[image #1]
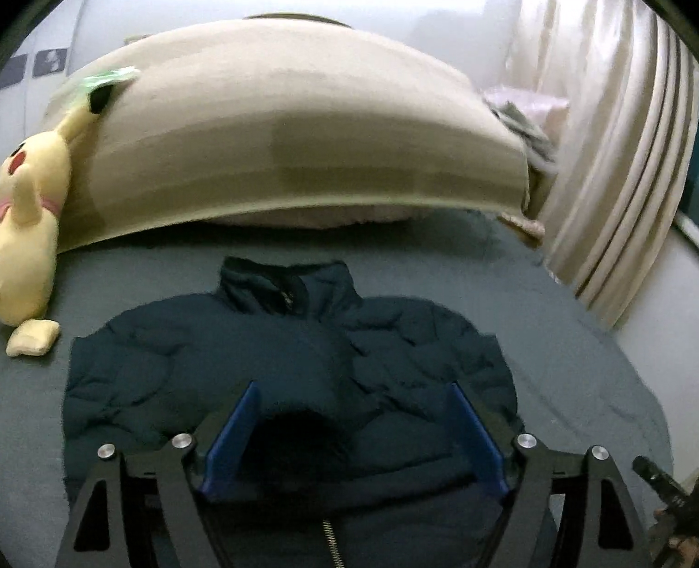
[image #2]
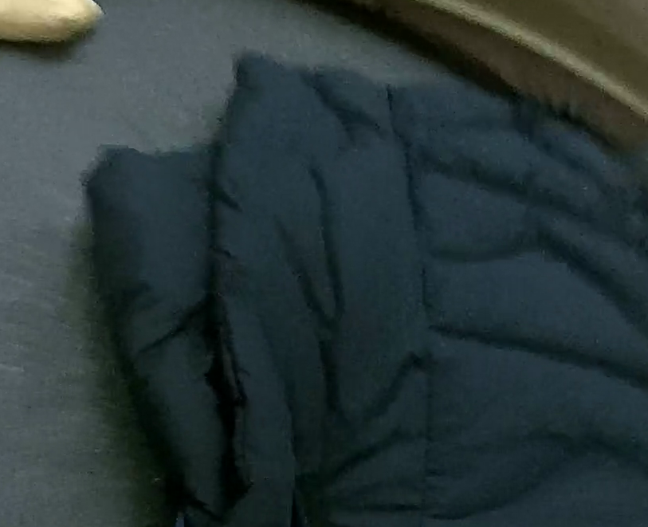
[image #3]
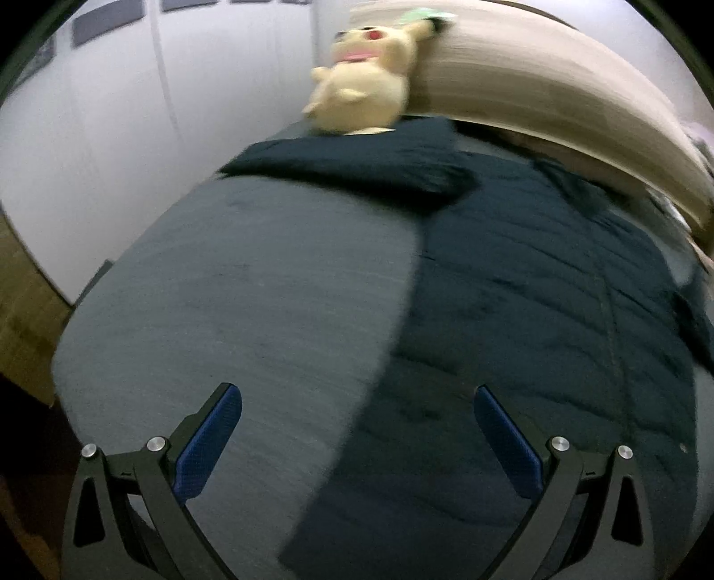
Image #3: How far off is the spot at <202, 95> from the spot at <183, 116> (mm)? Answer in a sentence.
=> The estimated distance from the spot at <202, 95> to the spot at <183, 116> is 110 mm.
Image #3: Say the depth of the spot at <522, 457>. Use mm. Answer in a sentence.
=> From where the picture was taken, the spot at <522, 457> is about 65 mm away.
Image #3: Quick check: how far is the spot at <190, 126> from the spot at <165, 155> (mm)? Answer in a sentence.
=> A straight line from the spot at <190, 126> to the spot at <165, 155> would be 139 mm long.
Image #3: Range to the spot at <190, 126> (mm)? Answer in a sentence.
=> The camera sees the spot at <190, 126> at a depth of 651 mm.
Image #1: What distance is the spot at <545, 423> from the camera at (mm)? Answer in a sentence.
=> From where the picture was taken, the spot at <545, 423> is about 230 mm away.
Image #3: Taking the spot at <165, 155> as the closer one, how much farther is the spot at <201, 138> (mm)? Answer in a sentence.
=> Along the optical axis, the spot at <201, 138> is offset behind the spot at <165, 155> by 93 mm.
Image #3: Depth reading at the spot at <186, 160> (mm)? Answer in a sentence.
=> From where the picture was taken, the spot at <186, 160> is about 701 mm away.
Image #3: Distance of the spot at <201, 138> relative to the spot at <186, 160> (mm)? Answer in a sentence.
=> The real-world distance between the spot at <186, 160> and the spot at <201, 138> is approximately 100 mm.
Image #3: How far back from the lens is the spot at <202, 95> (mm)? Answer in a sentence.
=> From where the picture was taken, the spot at <202, 95> is about 623 mm away.
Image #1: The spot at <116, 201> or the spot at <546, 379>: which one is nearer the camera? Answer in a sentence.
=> Between the spot at <546, 379> and the spot at <116, 201>, the nearer to the camera turns out to be the spot at <546, 379>.
